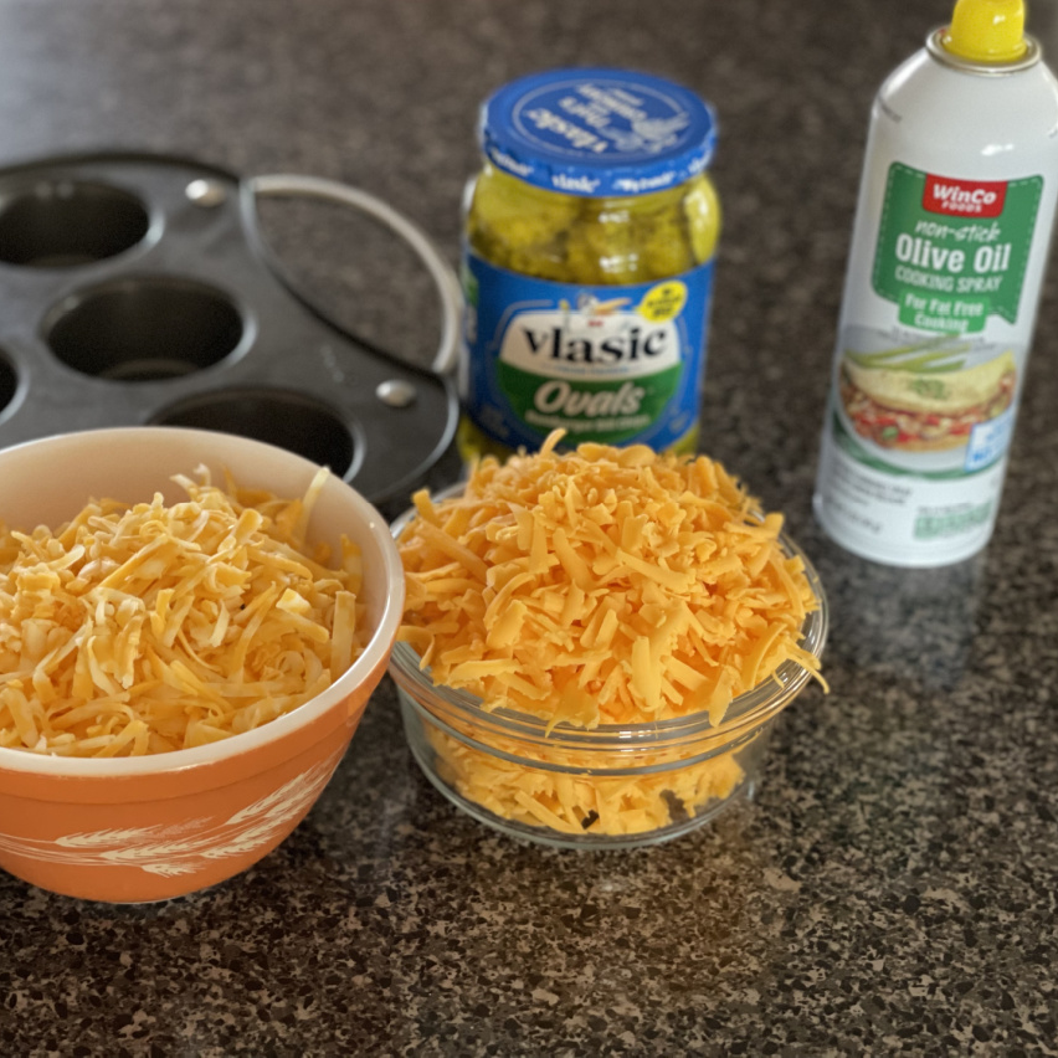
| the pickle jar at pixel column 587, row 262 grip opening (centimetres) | 8 |
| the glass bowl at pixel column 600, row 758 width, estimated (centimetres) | 11 |
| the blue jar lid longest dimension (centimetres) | 7 |
